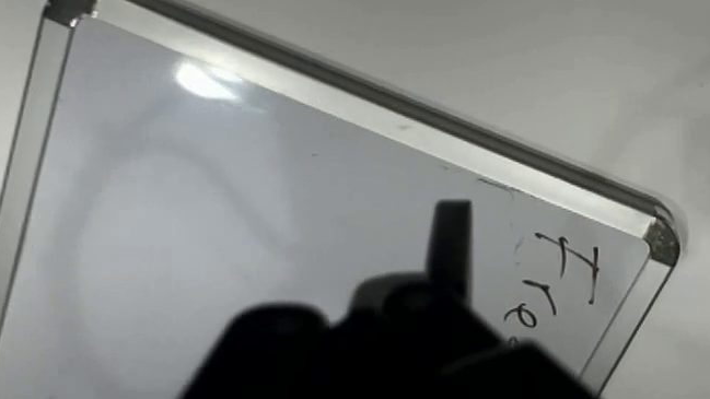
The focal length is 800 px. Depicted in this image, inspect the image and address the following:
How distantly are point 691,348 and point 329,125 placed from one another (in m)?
0.20

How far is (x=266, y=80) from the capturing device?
33.4 centimetres

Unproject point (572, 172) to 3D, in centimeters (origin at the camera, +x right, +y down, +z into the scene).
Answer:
(9.2, -1.1, 33.1)

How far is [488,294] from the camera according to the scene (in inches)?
14.11

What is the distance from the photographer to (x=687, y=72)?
304 millimetres

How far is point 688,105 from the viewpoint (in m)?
0.31

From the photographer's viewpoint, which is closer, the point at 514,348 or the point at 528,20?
the point at 514,348

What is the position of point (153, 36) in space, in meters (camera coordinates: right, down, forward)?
(-0.079, -0.065, 0.335)

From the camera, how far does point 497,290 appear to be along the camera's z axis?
0.36 metres

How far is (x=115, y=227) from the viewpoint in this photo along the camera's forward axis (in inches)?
14.85

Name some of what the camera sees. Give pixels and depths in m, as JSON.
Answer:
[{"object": "board", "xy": [224, 279], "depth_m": 0.379}]

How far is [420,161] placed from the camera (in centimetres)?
33.7

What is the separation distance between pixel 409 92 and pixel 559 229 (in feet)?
0.29

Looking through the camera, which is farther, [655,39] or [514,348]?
[655,39]

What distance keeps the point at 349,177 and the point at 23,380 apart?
7.77 inches

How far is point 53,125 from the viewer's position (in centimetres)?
36.1

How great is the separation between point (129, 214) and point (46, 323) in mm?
75
